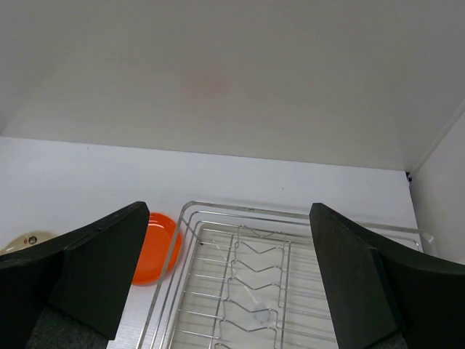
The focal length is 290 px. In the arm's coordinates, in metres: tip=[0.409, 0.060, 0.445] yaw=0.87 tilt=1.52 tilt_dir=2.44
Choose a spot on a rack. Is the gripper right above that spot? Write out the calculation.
Rack: at (244, 287)
Where the gripper would land: (251, 331)
Gap right in the image ≈ -0.012 m
Gap up in the image ≈ 0.073 m
Image right, in the arm's axes = (cos(yaw), sin(yaw)) = (cos(0.87), sin(0.87)) = (0.645, 0.764)
Image up, in the arm's axes = (-sin(yaw), cos(yaw)) = (-0.764, 0.645)
Move = gap right × image right + gap up × image up = -0.012 × (0.645, 0.764) + 0.073 × (-0.764, 0.645) = (-0.064, 0.038) m
Target = tip + move = (0.409, 0.060) + (-0.064, 0.038) = (0.345, 0.098) m
Distance to move = √((-0.064)² + 0.038²) = 0.074 m
Lined up (within 0.02 m)? 0.074 ≥ 0.02, so no
